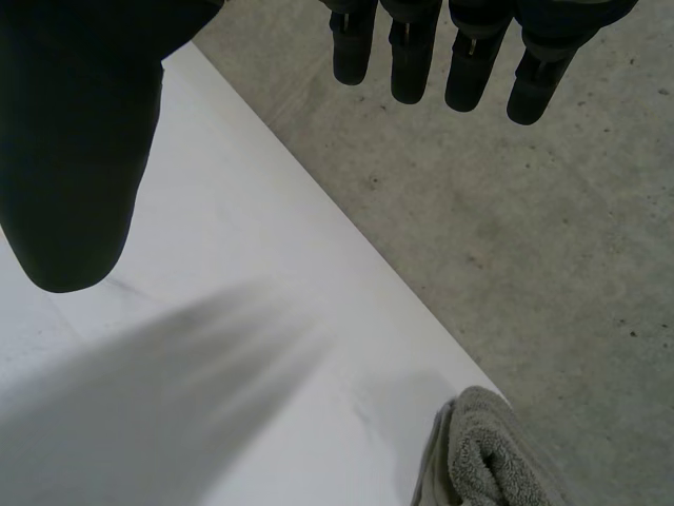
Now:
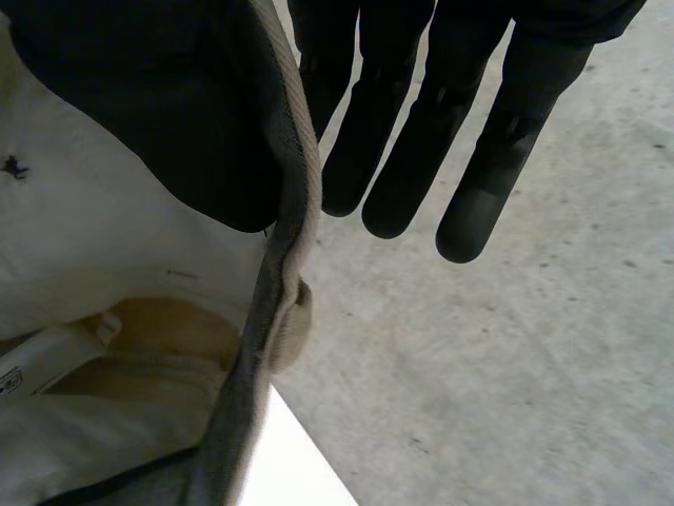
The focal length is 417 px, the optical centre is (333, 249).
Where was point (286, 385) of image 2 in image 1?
[366, 226]
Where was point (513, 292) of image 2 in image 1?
[553, 130]
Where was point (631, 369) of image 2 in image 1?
[657, 185]
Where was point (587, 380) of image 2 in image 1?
[616, 197]
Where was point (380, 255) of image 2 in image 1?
[436, 112]
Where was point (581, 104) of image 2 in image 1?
out of view
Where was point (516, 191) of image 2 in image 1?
hidden
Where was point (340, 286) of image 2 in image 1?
[404, 142]
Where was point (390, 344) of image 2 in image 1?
[447, 185]
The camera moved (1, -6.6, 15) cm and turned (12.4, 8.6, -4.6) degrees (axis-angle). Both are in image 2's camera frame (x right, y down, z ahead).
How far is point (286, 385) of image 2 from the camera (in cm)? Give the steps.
Match in image 1: (366, 226)
Lens distortion: small
Corrected for the turn = (366, 226) rotated by (-12.4, -8.6, 4.6) degrees = (301, 317)
Shift in y = 317 - 385 = -68 px
Pixels from centre = 317 - 249 = 68 px
Depth = (focal length * move down - pixels from centre * move ahead) / shift = (417 * (-6.6) - 68 * 15) / (-68) = (-2752.2 - 1020) / (-68) = -3772.2 / (-68) = 55.5 cm
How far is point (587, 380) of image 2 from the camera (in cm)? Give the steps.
Match in image 1: (616, 197)
Lens distortion: small
Corrected for the turn = (616, 197) rotated by (-12.4, -8.6, 4.6) degrees = (532, 307)
Shift in y = 307 - 380 = -73 px
Pixels from centre = 307 - 249 = 58 px
Depth = (focal length * move down - pixels from centre * move ahead) / shift = (417 * (-6.6) - 58 * 15) / (-73) = (-2752.2 - 870) / (-73) = -3622.2 / (-73) = 49.6 cm
